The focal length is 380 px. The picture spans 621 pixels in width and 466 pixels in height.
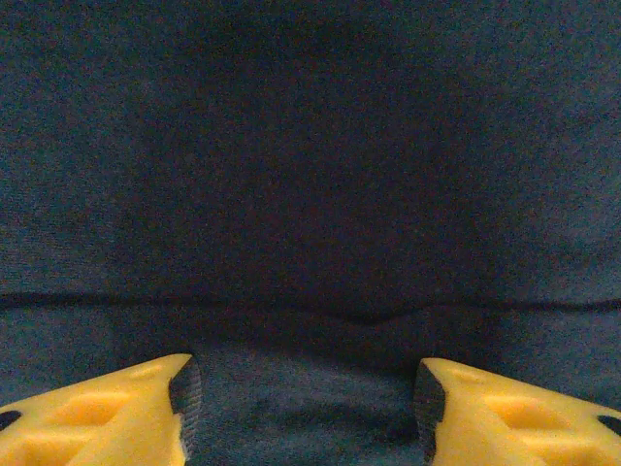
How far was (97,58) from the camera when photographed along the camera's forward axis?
0.260ft

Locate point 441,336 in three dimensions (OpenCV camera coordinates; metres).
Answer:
(0.033, 0.024, 0.092)

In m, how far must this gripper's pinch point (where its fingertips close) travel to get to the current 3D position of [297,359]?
0.006

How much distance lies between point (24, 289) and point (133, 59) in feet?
0.20

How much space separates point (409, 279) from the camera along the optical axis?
0.09 metres

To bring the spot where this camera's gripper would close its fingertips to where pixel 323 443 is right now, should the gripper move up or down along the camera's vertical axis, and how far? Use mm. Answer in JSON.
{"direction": "down", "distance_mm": 21}

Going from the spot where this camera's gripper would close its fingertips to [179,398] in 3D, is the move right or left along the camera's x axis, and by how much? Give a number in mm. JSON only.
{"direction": "left", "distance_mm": 27}

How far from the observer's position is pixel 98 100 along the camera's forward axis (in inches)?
3.22

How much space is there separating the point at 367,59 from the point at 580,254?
65mm

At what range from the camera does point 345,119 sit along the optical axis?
81 mm

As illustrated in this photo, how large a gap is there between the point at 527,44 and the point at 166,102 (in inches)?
2.95

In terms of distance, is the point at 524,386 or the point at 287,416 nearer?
the point at 524,386

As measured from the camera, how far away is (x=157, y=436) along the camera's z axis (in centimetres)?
7.0

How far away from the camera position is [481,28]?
7.5 cm

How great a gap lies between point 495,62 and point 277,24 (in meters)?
0.04

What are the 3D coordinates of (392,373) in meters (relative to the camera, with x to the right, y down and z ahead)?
(0.022, 0.034, 0.094)

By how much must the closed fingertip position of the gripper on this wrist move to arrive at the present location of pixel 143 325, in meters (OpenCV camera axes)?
(-0.041, -0.012, 0.000)

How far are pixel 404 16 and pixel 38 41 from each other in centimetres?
7.5

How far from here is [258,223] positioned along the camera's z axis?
87 mm

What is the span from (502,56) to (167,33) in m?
0.07

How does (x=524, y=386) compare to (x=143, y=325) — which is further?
(x=143, y=325)

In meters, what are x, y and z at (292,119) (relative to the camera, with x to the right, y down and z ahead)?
(-0.002, -0.025, 0.081)

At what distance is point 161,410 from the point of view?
7.2cm

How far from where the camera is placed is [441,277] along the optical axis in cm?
8.9
